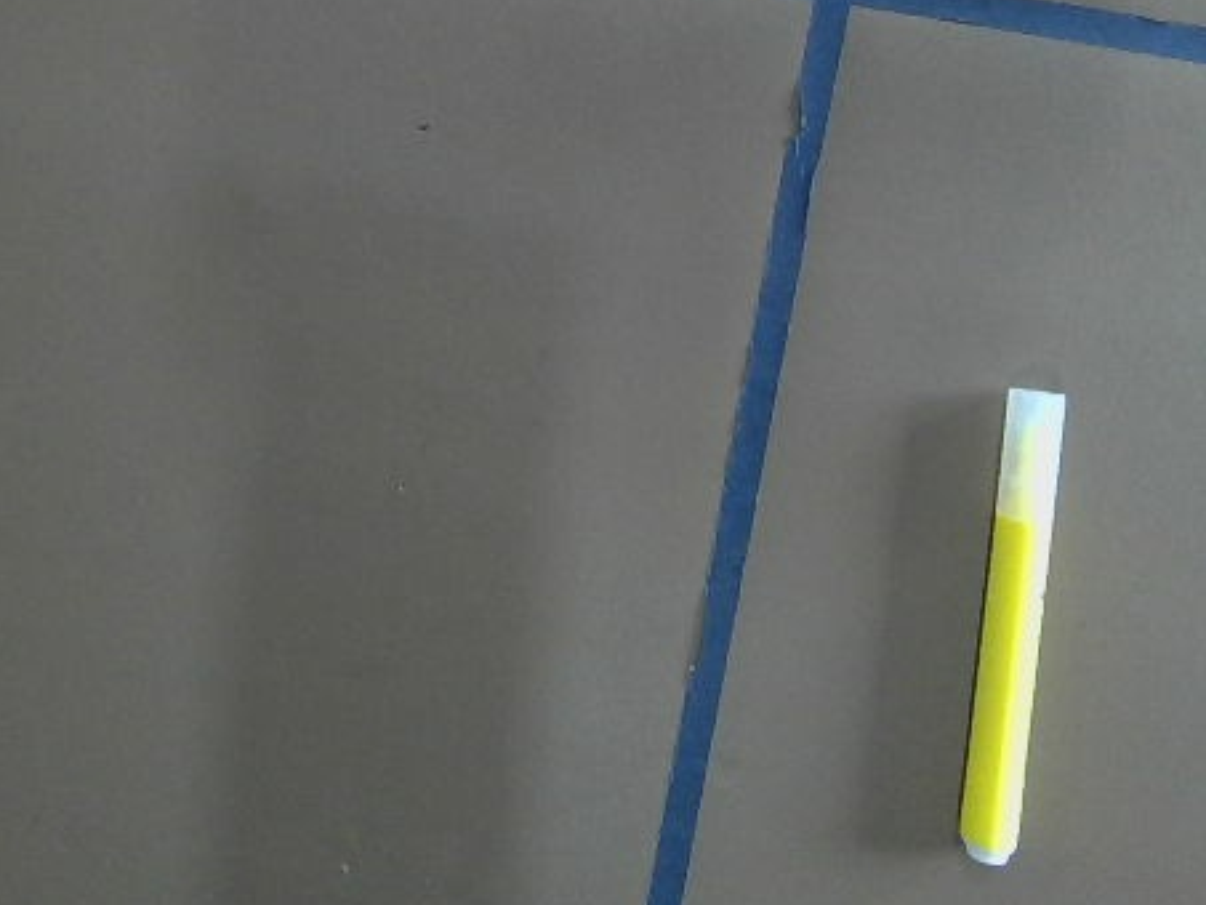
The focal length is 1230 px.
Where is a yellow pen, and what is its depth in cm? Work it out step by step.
Position in the image: (1010, 629)
Edge pixels: (985, 863), (1037, 392)
Span in pixels = sqrt((1037 - 985)^2 + (863 - 392)^2) = 474 px
Actual span ≈ 13.4 cm
Depth = focal length * actual span / span in pixels = 1230 * 13.4 / 474 = 34.8 cm
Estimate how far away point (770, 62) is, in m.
0.353
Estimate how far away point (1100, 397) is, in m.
0.350
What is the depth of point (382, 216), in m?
0.361
